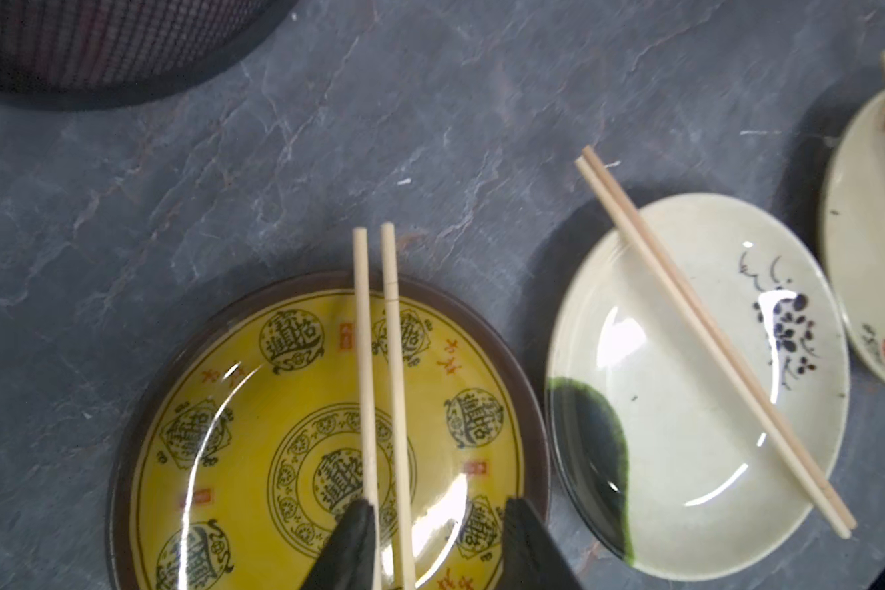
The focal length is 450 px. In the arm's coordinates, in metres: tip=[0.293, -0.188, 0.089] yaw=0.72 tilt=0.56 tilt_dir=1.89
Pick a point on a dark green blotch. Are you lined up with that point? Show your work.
Dark green blotch: at (594, 455)
Spot straight below the gripper: (391, 419)
Gap right in the image ≈ 0.085 m
Gap up in the image ≈ -0.021 m
Image right, in the arm's axes = (cos(yaw), sin(yaw)) = (cos(0.72), sin(0.72)) = (0.752, 0.659)
Image up, in the arm's axes = (-sin(yaw), cos(yaw)) = (-0.659, 0.752)
Move = gap right × image right + gap up × image up = 0.085 × (0.752, 0.659) + (-0.021) × (-0.659, 0.752) = (0.078, 0.040) m
Target = tip + move = (0.293, -0.188) + (0.078, 0.040) = (0.371, -0.148) m
Length of the move = √(0.078² + 0.040²) = 0.088 m
Lined up (within 0.02 m)? 0.088 ≥ 0.02, so no
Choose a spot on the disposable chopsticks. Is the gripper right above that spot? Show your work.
Disposable chopsticks: at (396, 343)
Spot straight below the gripper: (391, 419)
Gap right in the image ≈ 0.000 m
Gap up in the image ≈ 0.026 m
Image right, in the arm's axes = (cos(yaw), sin(yaw)) = (cos(0.72), sin(0.72)) = (0.752, 0.659)
Image up, in the arm's axes = (-sin(yaw), cos(yaw)) = (-0.659, 0.752)
Move = gap right × image right + gap up × image up = 0.000 × (0.752, 0.659) + 0.026 × (-0.659, 0.752) = (-0.017, 0.020) m
Target = tip + move = (0.293, -0.188) + (-0.017, 0.020) = (0.276, -0.168) m
Length of the move = √((-0.017)² + 0.020²) = 0.026 m
Lined up (within 0.02 m)? 0.026 ≥ 0.02, so no
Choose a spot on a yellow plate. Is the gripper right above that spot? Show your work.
Yellow plate: at (230, 412)
Spot straight below the gripper: (391, 419)
Gap right in the image ≈ -0.055 m
Gap up in the image ≈ 0.003 m
Image right, in the arm's axes = (cos(yaw), sin(yaw)) = (cos(0.72), sin(0.72)) = (0.752, 0.659)
Image up, in the arm's axes = (-sin(yaw), cos(yaw)) = (-0.659, 0.752)
Move = gap right × image right + gap up × image up = -0.055 × (0.752, 0.659) + 0.003 × (-0.659, 0.752) = (-0.043, -0.034) m
Target = tip + move = (0.293, -0.188) + (-0.043, -0.034) = (0.250, -0.222) m
Length of the move = √((-0.043)² + (-0.034)²) = 0.055 m
Lined up (within 0.02 m)? 0.055 ≥ 0.02, so no
